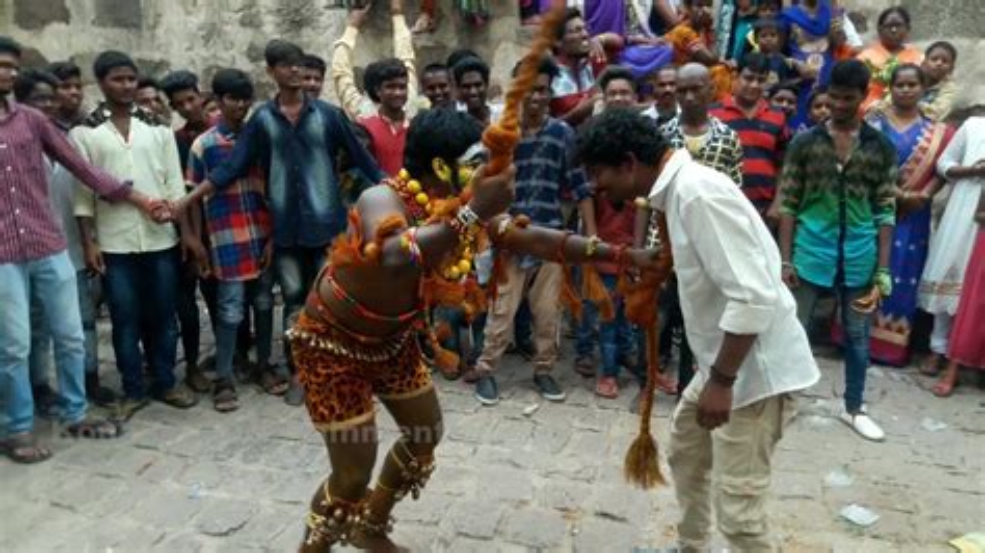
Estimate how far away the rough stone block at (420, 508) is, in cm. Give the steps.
Opposite edges: (396, 505), (450, 508)
Real size ≈ 25.2 cm
Size in pixels = √((450 − 396)² + (508 − 505)²) = 54 px
Focal length ≈ 860 px
Depth = focal length × real size ÷ size in pixels = 860 × 25.2 ÷ 54 = 401.3 cm
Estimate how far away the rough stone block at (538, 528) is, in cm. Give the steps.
Opposite edges: (503, 523), (566, 533)
Real size ≈ 28.7 cm
Size in pixels = √((566 − 503)² + (533 − 523)²) = 64 px
Depth = focal length × real size ÷ size in pixels = 860 × 28.7 ÷ 64 = 385.7 cm
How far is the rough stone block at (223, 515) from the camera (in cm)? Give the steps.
Opposite edges: (196, 525), (256, 508)
Real size ≈ 28.7 cm
Size in pixels = √((256 − 196)² + (525 − 508)²) = 62 px
Depth = focal length × real size ÷ size in pixels = 860 × 28.7 ÷ 62 = 398.1 cm
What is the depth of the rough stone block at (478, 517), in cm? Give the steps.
Opposite edges: (453, 519), (500, 519)
Real size ≈ 22.0 cm
Size in pixels = 500 − 453 = 47 px
Depth = focal length × real size ÷ size in pixels = 860 × 22.0 ÷ 47 = 402.6 cm
